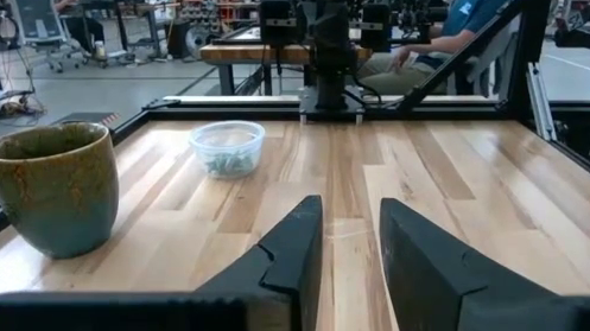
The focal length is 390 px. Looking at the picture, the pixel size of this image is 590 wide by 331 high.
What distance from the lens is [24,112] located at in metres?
3.638

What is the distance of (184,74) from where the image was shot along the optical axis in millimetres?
4717

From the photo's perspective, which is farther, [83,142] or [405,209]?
[83,142]

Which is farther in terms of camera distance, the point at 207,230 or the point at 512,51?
the point at 512,51

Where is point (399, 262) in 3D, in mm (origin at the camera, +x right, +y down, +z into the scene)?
(24, 22, 87)

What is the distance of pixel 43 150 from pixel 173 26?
4.808 meters

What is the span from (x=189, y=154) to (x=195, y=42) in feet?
14.902

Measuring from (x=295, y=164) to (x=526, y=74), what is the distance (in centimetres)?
48.6

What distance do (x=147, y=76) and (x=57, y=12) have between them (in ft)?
4.412

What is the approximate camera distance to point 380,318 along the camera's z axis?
0.323 m

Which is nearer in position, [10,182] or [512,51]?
[10,182]

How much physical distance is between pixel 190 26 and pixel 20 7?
1.848 m

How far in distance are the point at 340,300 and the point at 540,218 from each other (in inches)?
11.09

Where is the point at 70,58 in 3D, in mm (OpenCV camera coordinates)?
(-3040, -1458, 5354)

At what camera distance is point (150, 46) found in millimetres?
5353

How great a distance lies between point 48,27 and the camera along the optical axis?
4.633 m

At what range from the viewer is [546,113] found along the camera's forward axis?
0.673m

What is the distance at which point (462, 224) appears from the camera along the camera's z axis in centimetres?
44.3

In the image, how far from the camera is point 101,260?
0.407m

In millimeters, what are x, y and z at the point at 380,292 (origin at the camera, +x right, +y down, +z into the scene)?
(79, 116, 351)

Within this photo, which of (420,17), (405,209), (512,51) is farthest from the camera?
(420,17)

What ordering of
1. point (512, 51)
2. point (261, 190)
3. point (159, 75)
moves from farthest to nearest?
point (159, 75) > point (512, 51) > point (261, 190)

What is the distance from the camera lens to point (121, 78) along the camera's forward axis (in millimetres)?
4503
